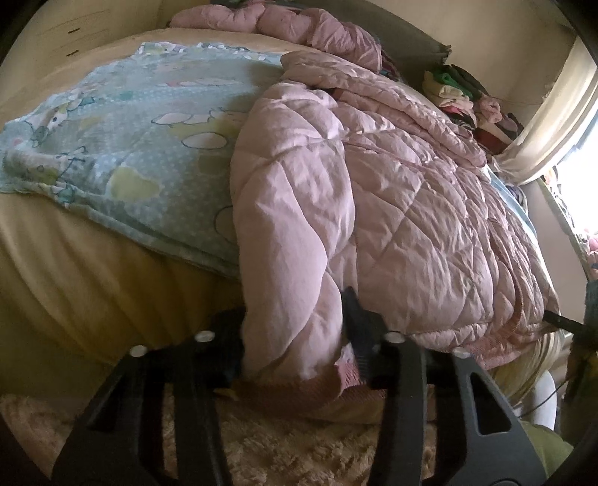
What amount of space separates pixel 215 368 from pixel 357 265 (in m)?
0.093

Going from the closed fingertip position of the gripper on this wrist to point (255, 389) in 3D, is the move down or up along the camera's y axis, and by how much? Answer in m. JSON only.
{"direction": "down", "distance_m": 0.030}

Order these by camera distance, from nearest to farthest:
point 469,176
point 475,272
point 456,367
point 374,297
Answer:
point 456,367
point 374,297
point 475,272
point 469,176

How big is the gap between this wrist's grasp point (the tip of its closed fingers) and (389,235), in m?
0.071

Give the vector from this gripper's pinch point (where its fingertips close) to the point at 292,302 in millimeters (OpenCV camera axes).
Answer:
(-2, -10, -44)

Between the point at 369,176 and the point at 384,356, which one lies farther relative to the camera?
the point at 369,176

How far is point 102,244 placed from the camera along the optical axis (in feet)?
0.309

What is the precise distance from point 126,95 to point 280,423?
365mm

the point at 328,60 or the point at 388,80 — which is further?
the point at 388,80

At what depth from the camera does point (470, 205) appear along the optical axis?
0.725 ft

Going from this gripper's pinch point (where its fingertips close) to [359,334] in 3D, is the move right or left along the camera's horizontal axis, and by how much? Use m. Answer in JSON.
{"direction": "right", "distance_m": 0.023}

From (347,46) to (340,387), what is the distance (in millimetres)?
1539

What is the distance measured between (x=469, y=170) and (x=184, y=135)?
48.4 centimetres

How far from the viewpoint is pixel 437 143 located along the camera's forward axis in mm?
345

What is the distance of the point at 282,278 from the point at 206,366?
45mm

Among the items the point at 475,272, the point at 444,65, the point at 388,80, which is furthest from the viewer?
the point at 444,65

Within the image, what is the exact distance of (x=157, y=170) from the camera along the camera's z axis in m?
0.131

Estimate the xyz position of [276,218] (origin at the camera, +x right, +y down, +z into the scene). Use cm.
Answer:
(-1.0, -0.9, 10.5)

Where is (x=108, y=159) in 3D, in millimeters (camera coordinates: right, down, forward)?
(-138, -57, 118)

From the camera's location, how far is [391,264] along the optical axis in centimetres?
13.1

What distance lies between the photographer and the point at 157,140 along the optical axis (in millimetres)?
148

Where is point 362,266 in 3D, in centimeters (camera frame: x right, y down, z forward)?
(3.7, 1.6, 12.9)

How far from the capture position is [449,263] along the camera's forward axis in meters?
0.144

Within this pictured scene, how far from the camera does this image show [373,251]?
13.5 cm

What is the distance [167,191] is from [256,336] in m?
0.105

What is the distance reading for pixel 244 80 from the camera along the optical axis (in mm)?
306

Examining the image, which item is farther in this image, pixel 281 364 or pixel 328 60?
pixel 328 60
